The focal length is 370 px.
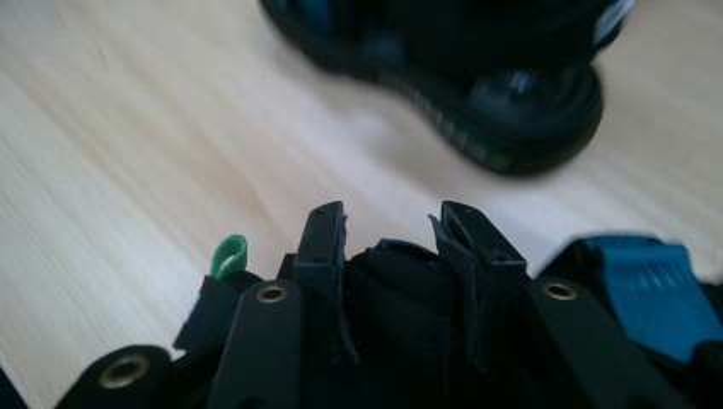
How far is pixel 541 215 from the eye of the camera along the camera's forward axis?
0.171 meters

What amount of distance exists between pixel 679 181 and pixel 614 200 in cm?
3.4

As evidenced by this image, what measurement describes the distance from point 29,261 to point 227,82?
0.130 metres

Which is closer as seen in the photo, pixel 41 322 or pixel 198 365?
pixel 198 365

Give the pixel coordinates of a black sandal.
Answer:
(401, 316)

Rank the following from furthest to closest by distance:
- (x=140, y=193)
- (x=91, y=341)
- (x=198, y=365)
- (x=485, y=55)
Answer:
(x=140, y=193)
(x=91, y=341)
(x=485, y=55)
(x=198, y=365)

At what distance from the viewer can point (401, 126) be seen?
19.1 centimetres

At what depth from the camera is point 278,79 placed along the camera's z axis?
8.13 inches

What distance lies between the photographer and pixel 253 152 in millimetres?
189

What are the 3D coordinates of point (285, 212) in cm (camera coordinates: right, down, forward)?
(-3.5, 0.3, 17.6)

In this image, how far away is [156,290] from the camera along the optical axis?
0.165 meters

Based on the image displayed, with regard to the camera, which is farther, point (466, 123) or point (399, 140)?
point (399, 140)

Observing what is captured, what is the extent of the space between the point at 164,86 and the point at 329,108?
0.318ft

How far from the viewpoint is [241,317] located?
0.206 feet

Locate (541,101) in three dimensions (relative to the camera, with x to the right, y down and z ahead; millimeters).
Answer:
(79, -45, 159)

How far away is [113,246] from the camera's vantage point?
174 mm

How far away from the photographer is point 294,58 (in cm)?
21.2

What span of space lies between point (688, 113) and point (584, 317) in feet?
0.629
